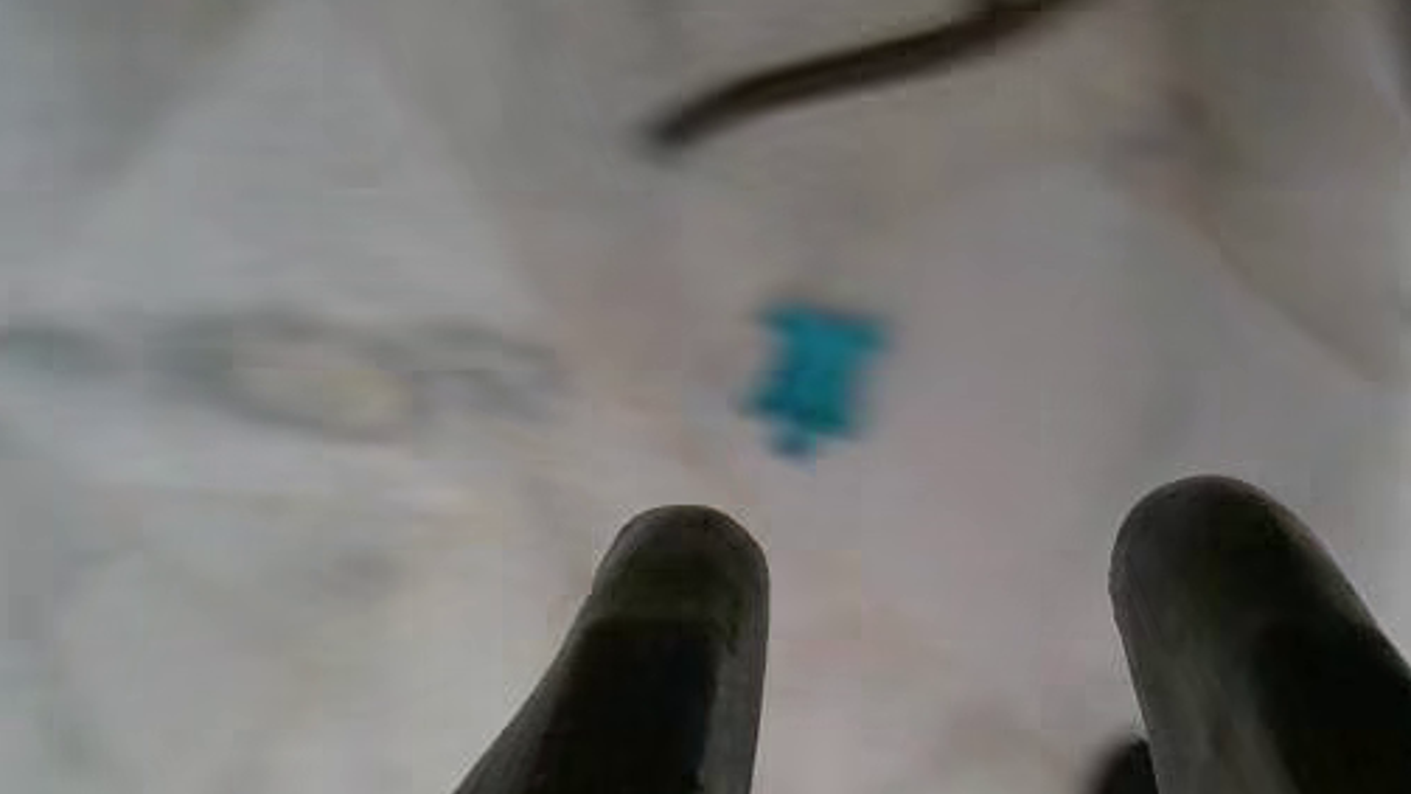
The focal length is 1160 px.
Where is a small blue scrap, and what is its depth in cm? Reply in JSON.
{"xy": [826, 349], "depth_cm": 70.4}
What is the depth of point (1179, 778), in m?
0.09
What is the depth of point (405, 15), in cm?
75.9
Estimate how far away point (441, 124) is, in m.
0.75
